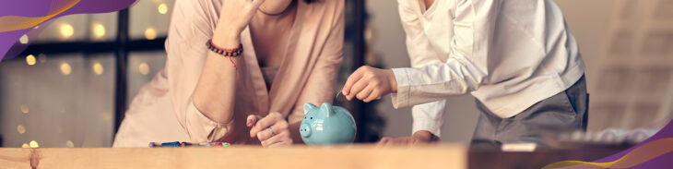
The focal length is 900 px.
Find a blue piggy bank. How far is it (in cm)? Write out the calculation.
Position in the image: (326, 125)
Edges: (301, 123), (355, 127)
Span in pixels = sqrt((355 - 301)^2 + (127 - 123)^2) = 54 px
Physical span: about 11.0 cm
Distance = focal length * physical span / span in pixels = 900 * 11.0 / 54 = 183.3 cm
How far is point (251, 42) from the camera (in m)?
2.425
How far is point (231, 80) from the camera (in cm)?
233.5
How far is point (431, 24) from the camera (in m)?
2.267
